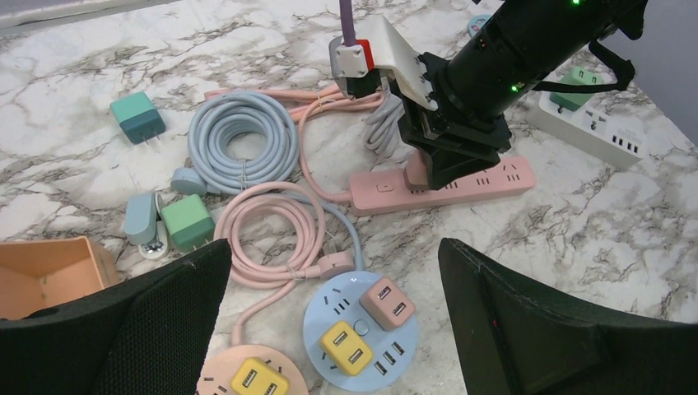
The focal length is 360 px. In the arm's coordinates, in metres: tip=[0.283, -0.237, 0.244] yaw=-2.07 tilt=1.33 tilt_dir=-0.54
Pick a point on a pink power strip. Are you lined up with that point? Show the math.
Pink power strip: at (381, 195)
Where the gripper would land if lowered straight down: (311, 315)
Gap right in the image ≈ 0.072 m
Gap up in the image ≈ 0.128 m
Image right, in the arm's axes = (cos(yaw), sin(yaw)) = (cos(-2.07), sin(-2.07)) = (-0.479, -0.878)
Image up, in the arm's axes = (-sin(yaw), cos(yaw)) = (0.878, -0.479)
Move = gap right × image right + gap up × image up = 0.072 × (-0.479, -0.878) + 0.128 × (0.878, -0.479) = (0.078, -0.125) m
Target = tip + move = (0.283, -0.237) + (0.078, -0.125) = (0.361, -0.362) m
Length of the move = √(0.078² + (-0.125)²) = 0.147 m
Lined up (within 0.02 m)? 0.147 ≥ 0.02, so no
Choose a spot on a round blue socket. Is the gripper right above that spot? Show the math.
Round blue socket: at (335, 306)
Where the gripper would land if lowered straight down: (311, 315)
Gap right in the image ≈ 0.022 m
Gap up in the image ≈ 0.008 m
Image right, in the arm's axes = (cos(yaw), sin(yaw)) = (cos(-2.07), sin(-2.07)) = (-0.479, -0.878)
Image up, in the arm's axes = (-sin(yaw), cos(yaw)) = (0.878, -0.479)
Move = gap right × image right + gap up × image up = 0.022 × (-0.479, -0.878) + 0.008 × (0.878, -0.479) = (-0.004, -0.023) m
Target = tip + move = (0.283, -0.237) + (-0.004, -0.023) = (0.279, -0.260) m
Length of the move = √((-0.004)² + (-0.023)²) = 0.023 m
Lined up (within 0.02 m)? 0.023 ≥ 0.02, so no
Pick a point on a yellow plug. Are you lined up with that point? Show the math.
Yellow plug: at (342, 345)
Where the gripper would land if lowered straight down: (311, 315)
Gap right in the image ≈ 0.024 m
Gap up in the image ≈ -0.029 m
Image right, in the arm's axes = (cos(yaw), sin(yaw)) = (cos(-2.07), sin(-2.07)) = (-0.479, -0.878)
Image up, in the arm's axes = (-sin(yaw), cos(yaw)) = (0.878, -0.479)
Move = gap right × image right + gap up × image up = 0.024 × (-0.479, -0.878) + (-0.029) × (0.878, -0.479) = (-0.037, -0.007) m
Target = tip + move = (0.283, -0.237) + (-0.037, -0.007) = (0.246, -0.244) m
Length of the move = √((-0.037)² + (-0.007)²) = 0.038 m
Lined up (within 0.02 m)? 0.038 ≥ 0.02, so no
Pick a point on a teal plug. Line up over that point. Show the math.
Teal plug: at (134, 111)
Where the gripper would land if lowered straight down: (311, 315)
Gap right in the image ≈ -0.204 m
Gap up in the image ≈ 0.212 m
Image right, in the arm's axes = (cos(yaw), sin(yaw)) = (cos(-2.07), sin(-2.07)) = (-0.479, -0.878)
Image up, in the arm's axes = (-sin(yaw), cos(yaw)) = (0.878, -0.479)
Move = gap right × image right + gap up × image up = -0.204 × (-0.479, -0.878) + 0.212 × (0.878, -0.479) = (0.284, 0.078) m
Target = tip + move = (0.283, -0.237) + (0.284, 0.078) = (0.567, -0.159) m
Length of the move = √(0.284² + 0.078²) = 0.295 m
Lined up before moving (within 0.02 m)? 0.295 ≥ 0.02, so no
